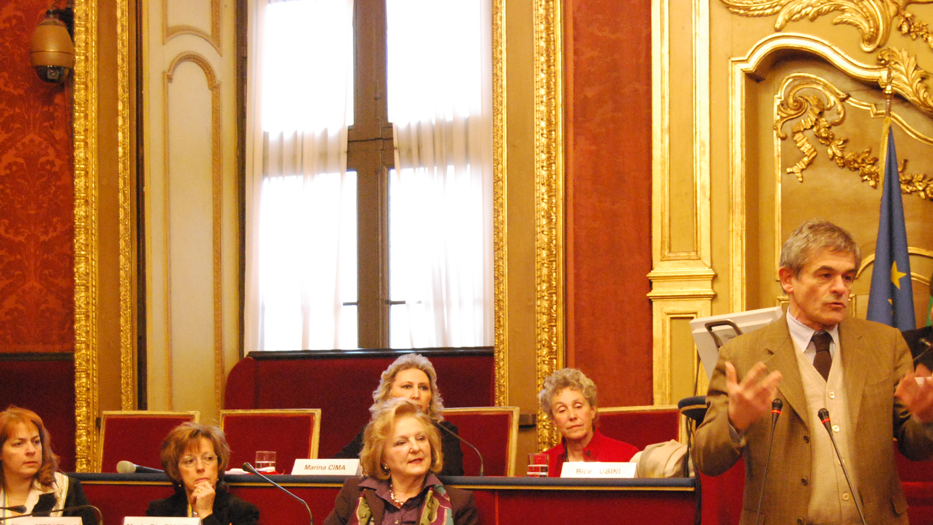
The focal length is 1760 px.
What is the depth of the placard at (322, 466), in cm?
710.0
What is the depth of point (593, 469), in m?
5.793
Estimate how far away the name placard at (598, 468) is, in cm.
582.0
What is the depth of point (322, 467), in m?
7.069
